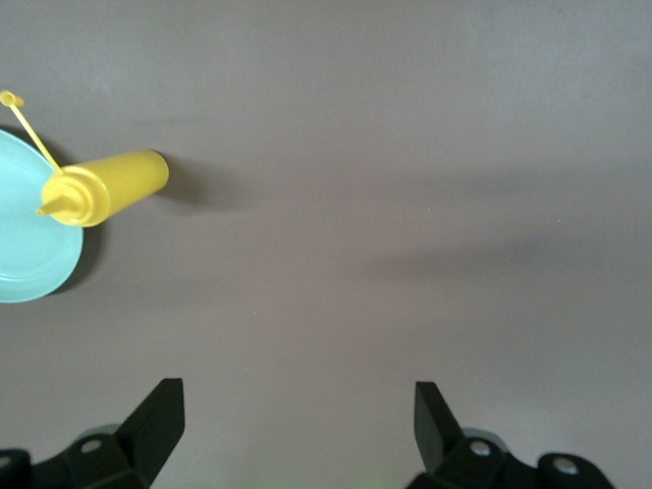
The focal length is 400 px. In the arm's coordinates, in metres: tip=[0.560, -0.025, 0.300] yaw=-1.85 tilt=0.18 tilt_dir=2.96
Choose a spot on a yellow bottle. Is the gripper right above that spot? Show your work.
Yellow bottle: pixel (83, 194)
Where the gripper would land: (311, 222)
Offset right in the picture ~ -0.168 m
Offset up in the picture ~ 0.060 m
Picture right, in the arm's axes = (cos(yaw), sin(yaw)) = (cos(-1.85), sin(-1.85)) = (-0.276, -0.961)
Picture up, in the arm's axes = (-sin(yaw), cos(yaw)) = (0.961, -0.276)
Move = offset right * picture right + offset up * picture up = -0.168 * (-0.276, -0.961) + 0.060 * (0.961, -0.276) = (0.104, 0.145) m
Goal = tip + move = (0.560, -0.025) + (0.104, 0.145) = (0.664, 0.120) m
Length of the move = sqrt(0.104**2 + 0.145**2) = 0.178 m
Lined up (within 0.02 m)? 0.178 >= 0.02, so no
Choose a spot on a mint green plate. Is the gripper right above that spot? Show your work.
Mint green plate: pixel (39, 247)
Where the gripper would land: (311, 222)
Offset right in the picture ~ -0.314 m
Offset up in the picture ~ -0.021 m
Picture right, in the arm's axes = (cos(yaw), sin(yaw)) = (cos(-1.85), sin(-1.85)) = (-0.276, -0.961)
Picture up, in the arm's axes = (-sin(yaw), cos(yaw)) = (0.961, -0.276)
Move = offset right * picture right + offset up * picture up = -0.314 * (-0.276, -0.961) + (-0.021) * (0.961, -0.276) = (0.066, 0.308) m
Goal = tip + move = (0.560, -0.025) + (0.066, 0.308) = (0.626, 0.283) m
Length of the move = sqrt(0.066**2 + 0.308**2) = 0.315 m
Lined up (within 0.02 m)? 0.315 >= 0.02, so no
